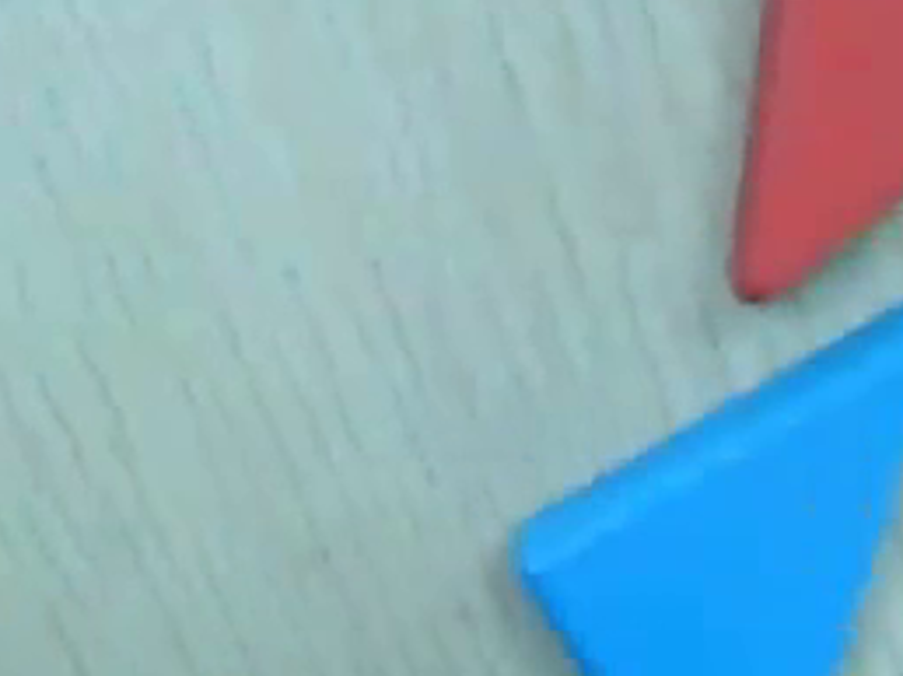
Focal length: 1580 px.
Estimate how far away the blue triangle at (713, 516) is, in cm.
11.3
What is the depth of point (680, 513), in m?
0.112
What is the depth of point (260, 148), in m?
0.108
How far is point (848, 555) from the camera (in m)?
0.114
